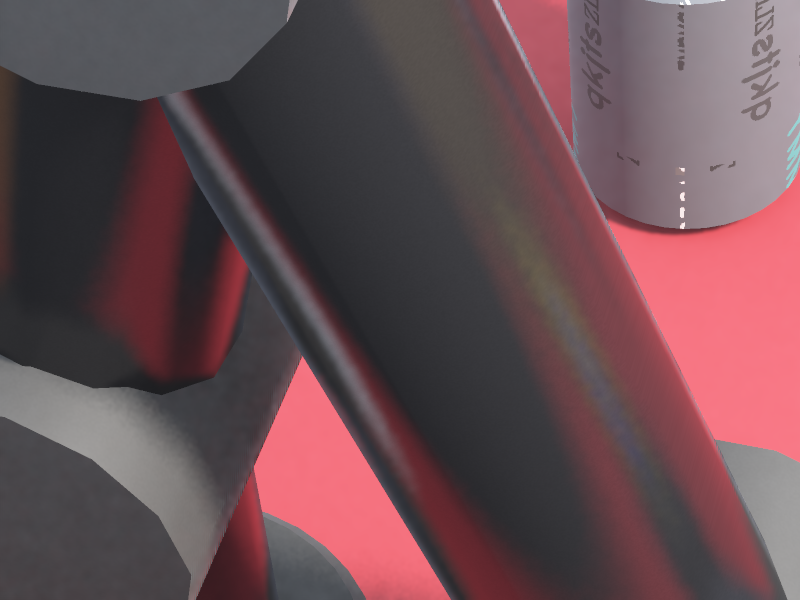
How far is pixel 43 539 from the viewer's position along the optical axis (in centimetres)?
64.1

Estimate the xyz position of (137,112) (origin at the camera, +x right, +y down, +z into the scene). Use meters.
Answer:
(-0.052, -0.037, 0.548)

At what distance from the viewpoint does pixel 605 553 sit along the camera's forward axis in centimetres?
61.4

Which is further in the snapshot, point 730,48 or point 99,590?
point 730,48

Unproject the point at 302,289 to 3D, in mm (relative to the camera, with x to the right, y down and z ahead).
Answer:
(-20, -2, 568)

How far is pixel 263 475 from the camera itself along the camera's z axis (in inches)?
33.75

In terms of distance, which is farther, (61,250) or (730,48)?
(730,48)

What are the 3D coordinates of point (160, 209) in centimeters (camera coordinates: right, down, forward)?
(-5.0, -1.9, 57.5)

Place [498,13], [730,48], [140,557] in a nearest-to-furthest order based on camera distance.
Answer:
[498,13] → [140,557] → [730,48]

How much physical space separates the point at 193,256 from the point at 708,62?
0.297 m

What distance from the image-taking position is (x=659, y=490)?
2.016 ft

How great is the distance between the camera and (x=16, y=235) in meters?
0.585

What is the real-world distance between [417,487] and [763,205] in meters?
0.329

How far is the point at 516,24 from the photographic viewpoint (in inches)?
38.76

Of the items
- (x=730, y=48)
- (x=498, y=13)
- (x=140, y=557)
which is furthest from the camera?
(x=730, y=48)

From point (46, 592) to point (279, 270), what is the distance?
0.132m

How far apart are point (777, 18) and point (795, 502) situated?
0.694ft

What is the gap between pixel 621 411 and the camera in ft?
1.967

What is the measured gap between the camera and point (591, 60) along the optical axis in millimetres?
871

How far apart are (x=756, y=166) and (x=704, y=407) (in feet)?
0.275

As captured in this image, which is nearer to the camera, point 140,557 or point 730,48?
point 140,557

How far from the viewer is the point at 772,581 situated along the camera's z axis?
66.1cm

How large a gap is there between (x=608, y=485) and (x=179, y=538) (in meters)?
0.099
